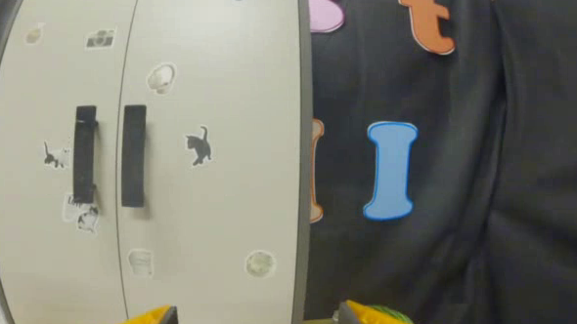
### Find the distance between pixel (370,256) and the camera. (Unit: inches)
34.4

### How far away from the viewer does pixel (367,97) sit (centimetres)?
84.9

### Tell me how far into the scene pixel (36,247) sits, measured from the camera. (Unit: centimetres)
36.4

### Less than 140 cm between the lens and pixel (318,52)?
Yep.

